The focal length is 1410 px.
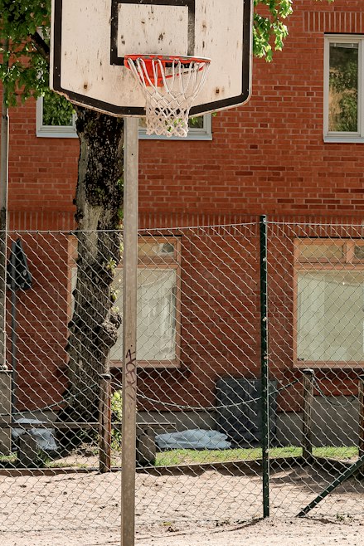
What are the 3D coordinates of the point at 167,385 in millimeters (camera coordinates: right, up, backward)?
(-230, -1738, -21744)

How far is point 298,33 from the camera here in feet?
73.2

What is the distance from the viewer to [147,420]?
68.0ft

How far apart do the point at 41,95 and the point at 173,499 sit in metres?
7.08

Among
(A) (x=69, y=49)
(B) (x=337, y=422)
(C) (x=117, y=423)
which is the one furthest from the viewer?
(B) (x=337, y=422)

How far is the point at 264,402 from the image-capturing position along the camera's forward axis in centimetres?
1135

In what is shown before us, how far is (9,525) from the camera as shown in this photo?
11914mm

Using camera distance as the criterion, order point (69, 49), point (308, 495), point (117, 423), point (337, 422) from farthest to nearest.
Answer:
1. point (337, 422)
2. point (117, 423)
3. point (308, 495)
4. point (69, 49)

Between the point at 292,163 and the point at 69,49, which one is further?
the point at 292,163

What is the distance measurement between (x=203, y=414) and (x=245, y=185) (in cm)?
365

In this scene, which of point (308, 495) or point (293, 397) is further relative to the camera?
point (293, 397)

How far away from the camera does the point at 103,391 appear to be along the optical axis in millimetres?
15433

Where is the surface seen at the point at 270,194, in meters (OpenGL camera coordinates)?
(1.40, 1.24, -22.16)

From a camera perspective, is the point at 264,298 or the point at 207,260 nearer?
the point at 264,298

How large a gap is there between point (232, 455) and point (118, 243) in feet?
10.1

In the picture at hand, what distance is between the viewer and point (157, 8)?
1088cm

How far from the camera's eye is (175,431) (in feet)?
67.8

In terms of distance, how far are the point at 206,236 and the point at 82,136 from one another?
4.76m

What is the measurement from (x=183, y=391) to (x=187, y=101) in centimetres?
1124

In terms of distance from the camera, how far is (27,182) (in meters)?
21.9

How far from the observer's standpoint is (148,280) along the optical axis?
72.4 feet

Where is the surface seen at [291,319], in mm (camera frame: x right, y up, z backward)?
(1723, -725, -22065)

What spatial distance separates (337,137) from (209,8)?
38.0 ft
